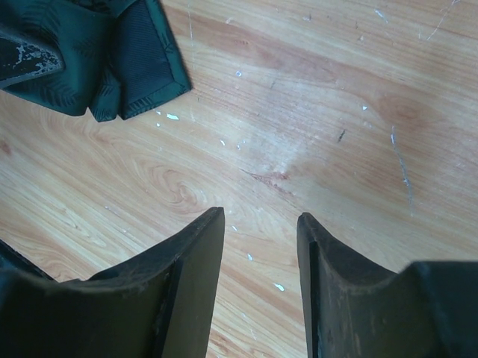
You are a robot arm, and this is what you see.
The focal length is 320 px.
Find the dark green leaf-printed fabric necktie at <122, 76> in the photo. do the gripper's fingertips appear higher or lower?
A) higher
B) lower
B
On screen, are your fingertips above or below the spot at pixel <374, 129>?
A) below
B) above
A
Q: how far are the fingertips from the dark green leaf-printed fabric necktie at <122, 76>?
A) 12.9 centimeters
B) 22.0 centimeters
A
